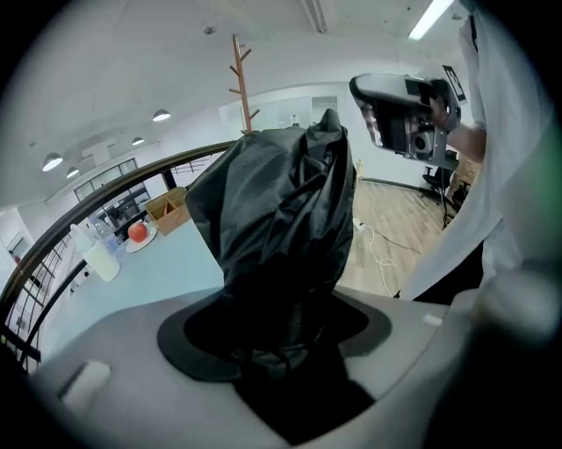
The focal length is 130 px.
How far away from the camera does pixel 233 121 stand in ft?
12.039

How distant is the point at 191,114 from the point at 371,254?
19.698ft

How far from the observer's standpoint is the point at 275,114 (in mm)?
4053

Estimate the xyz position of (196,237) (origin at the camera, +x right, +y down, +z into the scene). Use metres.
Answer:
(-0.282, 0.052, 0.414)

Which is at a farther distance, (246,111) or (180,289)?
(246,111)

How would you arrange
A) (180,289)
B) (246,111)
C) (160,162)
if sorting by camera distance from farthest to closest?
(246,111) > (160,162) > (180,289)

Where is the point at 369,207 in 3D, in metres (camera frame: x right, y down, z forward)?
(1.415, -0.229, 1.825)

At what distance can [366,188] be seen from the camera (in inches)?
92.50

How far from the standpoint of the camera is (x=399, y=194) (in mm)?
2085

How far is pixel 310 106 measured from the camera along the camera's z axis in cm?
361.5

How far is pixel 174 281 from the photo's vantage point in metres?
0.275

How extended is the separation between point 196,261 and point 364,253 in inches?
55.25

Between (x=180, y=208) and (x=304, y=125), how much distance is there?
5.123 metres

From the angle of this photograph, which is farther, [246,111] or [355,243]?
[355,243]

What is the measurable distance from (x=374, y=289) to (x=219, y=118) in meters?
5.519

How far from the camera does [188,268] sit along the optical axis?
0.307m

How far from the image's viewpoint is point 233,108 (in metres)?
3.363
